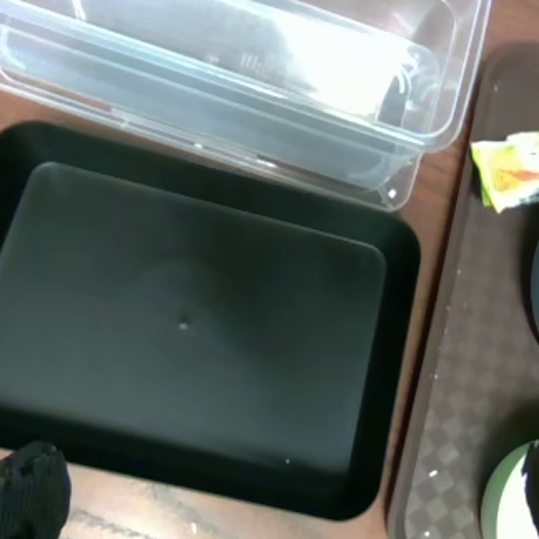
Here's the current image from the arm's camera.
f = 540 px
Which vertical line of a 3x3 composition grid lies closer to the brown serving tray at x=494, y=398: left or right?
right
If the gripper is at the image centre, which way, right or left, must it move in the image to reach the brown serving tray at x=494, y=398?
right
